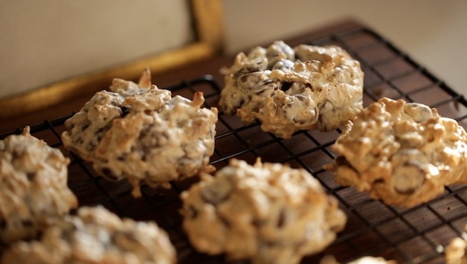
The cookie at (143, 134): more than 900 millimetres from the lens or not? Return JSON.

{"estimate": false}

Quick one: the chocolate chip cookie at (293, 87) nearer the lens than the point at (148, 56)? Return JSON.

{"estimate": true}

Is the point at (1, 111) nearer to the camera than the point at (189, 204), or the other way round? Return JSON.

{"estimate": "point at (189, 204)"}

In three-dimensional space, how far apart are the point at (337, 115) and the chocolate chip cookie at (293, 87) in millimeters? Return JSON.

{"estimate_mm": 22}

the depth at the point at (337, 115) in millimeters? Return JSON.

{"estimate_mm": 438}

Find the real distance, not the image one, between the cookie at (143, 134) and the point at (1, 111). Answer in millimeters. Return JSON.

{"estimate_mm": 143}

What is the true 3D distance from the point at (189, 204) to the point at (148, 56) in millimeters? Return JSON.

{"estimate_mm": 202}

